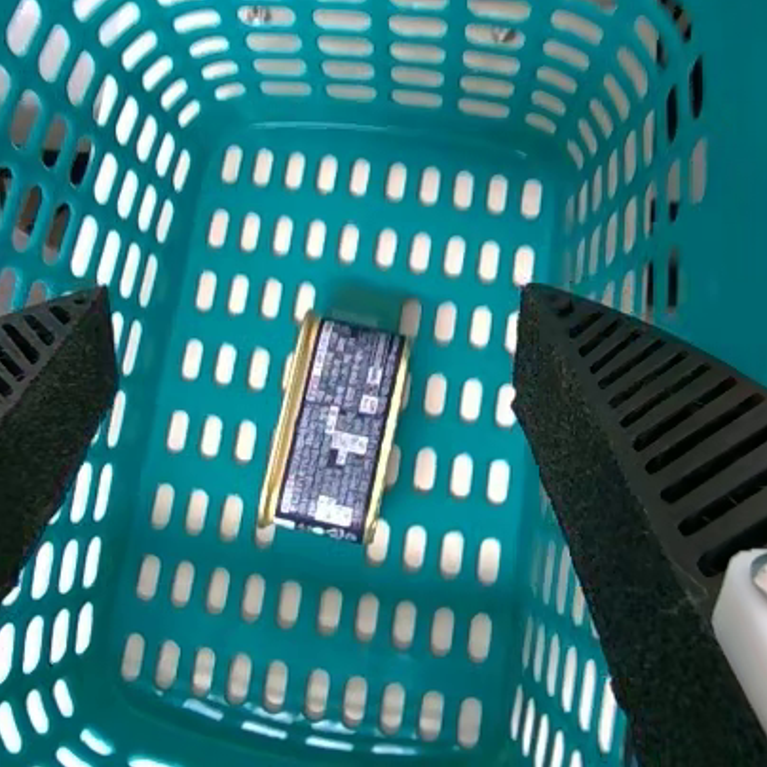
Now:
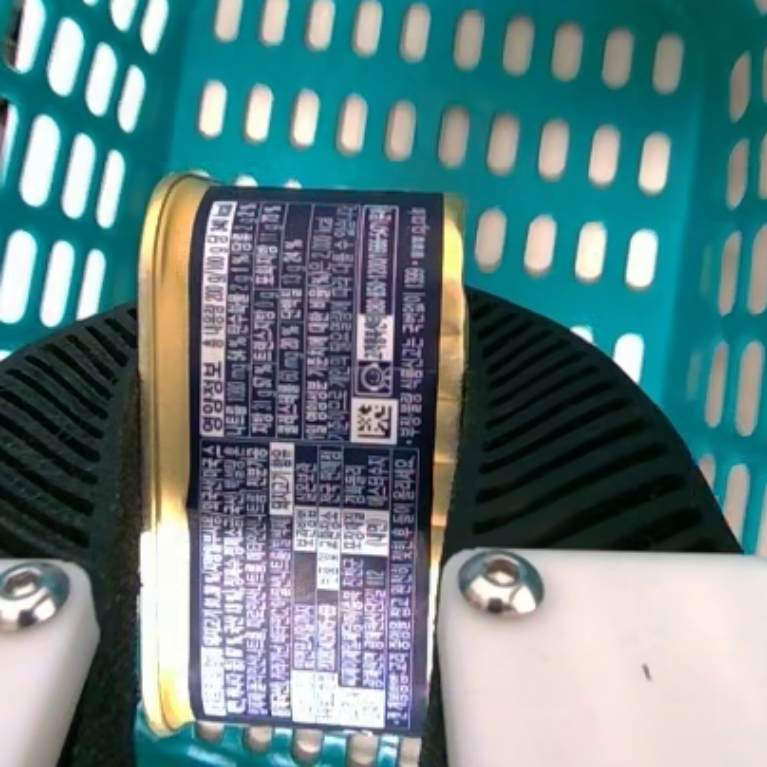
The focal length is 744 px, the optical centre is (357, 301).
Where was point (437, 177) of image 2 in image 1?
[374, 273]
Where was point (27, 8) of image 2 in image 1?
[108, 165]
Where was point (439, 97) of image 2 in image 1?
[376, 220]
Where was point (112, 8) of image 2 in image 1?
[156, 163]
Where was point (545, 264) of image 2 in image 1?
[449, 338]
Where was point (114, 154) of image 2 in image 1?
[152, 257]
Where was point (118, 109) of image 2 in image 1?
[156, 227]
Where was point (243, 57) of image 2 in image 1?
[241, 194]
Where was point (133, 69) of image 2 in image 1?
[167, 201]
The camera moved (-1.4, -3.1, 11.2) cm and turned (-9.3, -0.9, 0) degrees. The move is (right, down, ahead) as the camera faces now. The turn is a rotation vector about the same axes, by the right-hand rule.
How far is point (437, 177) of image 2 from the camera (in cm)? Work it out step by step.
In image 1: (374, 273)
Lens distortion: small
Corrected for the turn = (374, 273) rotated by (9.3, 0.9, 0) degrees = (386, 150)
Disparity in x = 386 - 437 = -51 px
Pixels from centre = 386 - 357 = 29 px
Depth = (focal length * move right - pixels from centre * move ahead) / disparity = (744 * (-1.4) - 29 * 11.2) / (-51) = (-1041.6 - 324.8) / (-51) = -1366.4 / (-51) = 26.8 cm
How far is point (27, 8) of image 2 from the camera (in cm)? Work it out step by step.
In image 1: (108, 165)
Lens distortion: small
Corrected for the turn = (108, 165) rotated by (9.3, 0.9, 0) degrees = (110, 36)
Disparity in x = 110 - 27 = 83 px
Pixels from centre = 110 - 357 = -247 px
Depth = (focal length * move right - pixels from centre * move ahead) / disparity = (744 * (-1.4) - (-247) * 11.2) / 83 = (-1041.6 - (-2766.4)) / 83 = 1724.8 / 83 = 20.8 cm
